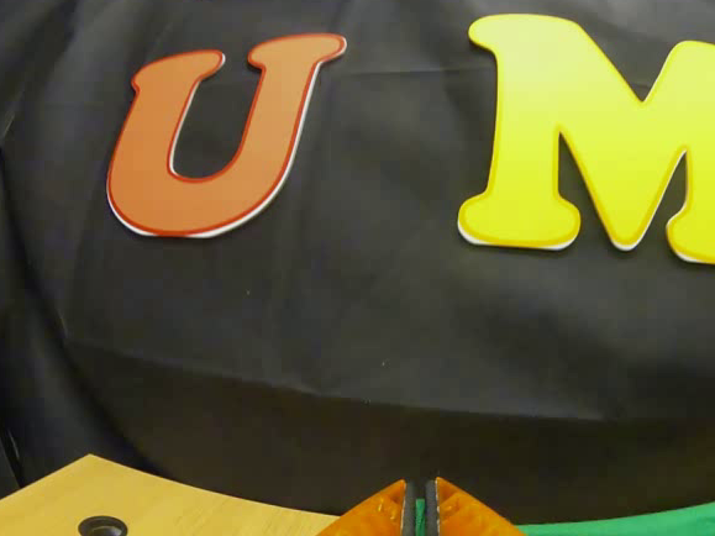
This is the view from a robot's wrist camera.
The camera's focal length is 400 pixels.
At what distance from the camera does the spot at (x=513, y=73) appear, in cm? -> 32.9 cm
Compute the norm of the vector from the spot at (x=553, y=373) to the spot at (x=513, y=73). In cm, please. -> 33.0 cm
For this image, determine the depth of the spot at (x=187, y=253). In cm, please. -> 40.7 cm
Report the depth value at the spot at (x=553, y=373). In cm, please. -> 29.4 cm
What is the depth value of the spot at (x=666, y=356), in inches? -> 10.2 in
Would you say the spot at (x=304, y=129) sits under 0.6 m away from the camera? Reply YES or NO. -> YES
